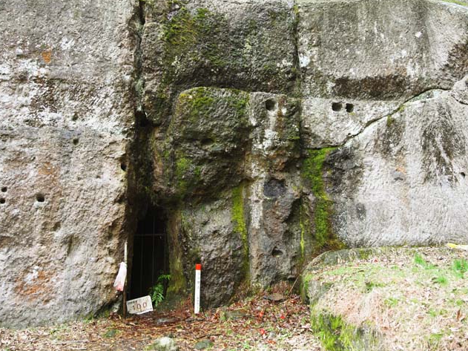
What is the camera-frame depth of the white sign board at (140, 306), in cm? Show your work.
Edge pixels: (126, 309), (152, 302)
Physical size parallel to the image plane ≈ 34.3 cm
Size in pixels = √((152 - 126)² + (309 - 302)²) = 27 px
Focal length ≈ 460 px
Distance = focal length · physical size / size in pixels = 460 · 34.3 / 27 = 584.4 cm
